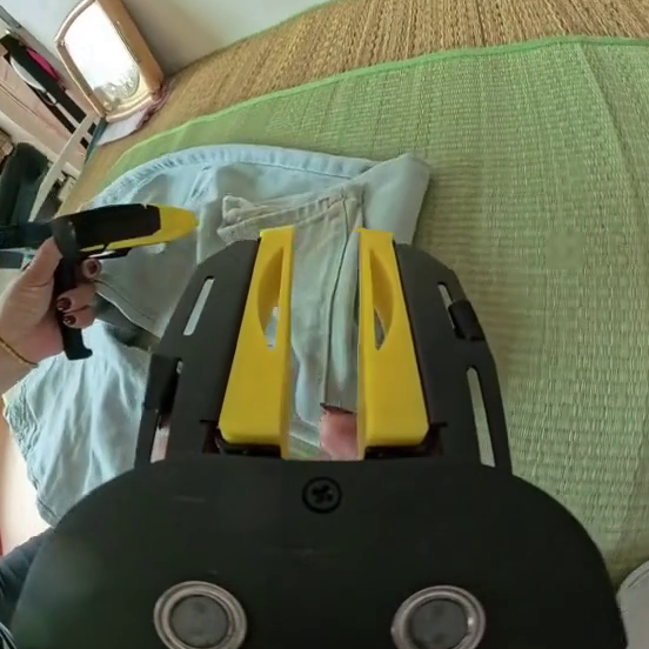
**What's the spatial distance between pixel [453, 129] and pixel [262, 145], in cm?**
19.2 cm

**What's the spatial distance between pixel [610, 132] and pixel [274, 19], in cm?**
52.3 cm

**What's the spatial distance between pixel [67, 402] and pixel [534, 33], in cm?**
62.0 cm

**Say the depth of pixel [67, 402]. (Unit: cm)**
32.5 cm

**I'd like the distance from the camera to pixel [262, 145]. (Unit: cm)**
29.4 cm

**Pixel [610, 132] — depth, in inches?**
5.4 in

